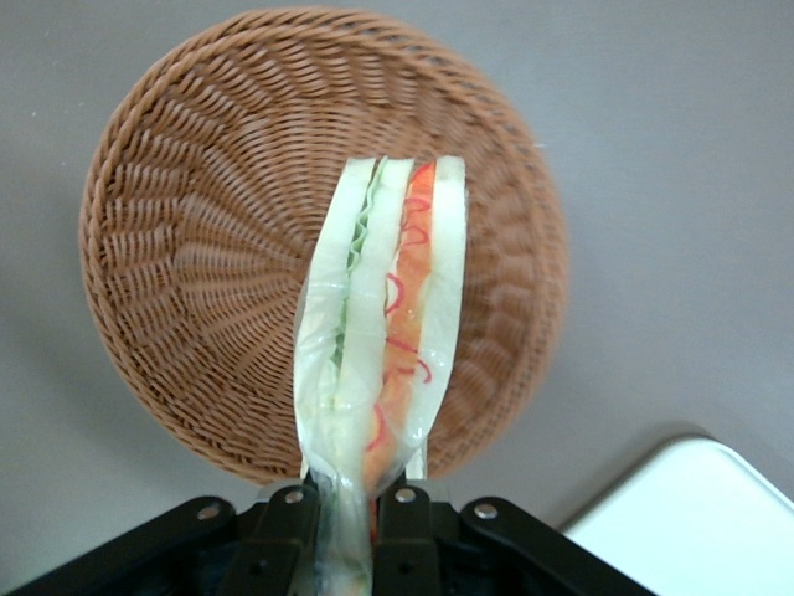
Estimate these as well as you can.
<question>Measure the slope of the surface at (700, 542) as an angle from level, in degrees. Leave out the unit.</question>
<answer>1</answer>
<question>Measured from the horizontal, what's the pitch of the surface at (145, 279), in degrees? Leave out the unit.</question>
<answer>59</answer>
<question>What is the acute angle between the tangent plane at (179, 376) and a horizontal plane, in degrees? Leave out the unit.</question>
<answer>61</answer>
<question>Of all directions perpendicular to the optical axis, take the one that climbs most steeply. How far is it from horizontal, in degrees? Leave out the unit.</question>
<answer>14</answer>
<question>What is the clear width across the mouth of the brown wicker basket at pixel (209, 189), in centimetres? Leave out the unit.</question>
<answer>26.8</answer>
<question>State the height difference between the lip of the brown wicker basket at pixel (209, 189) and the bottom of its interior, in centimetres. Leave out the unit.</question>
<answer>5.1</answer>
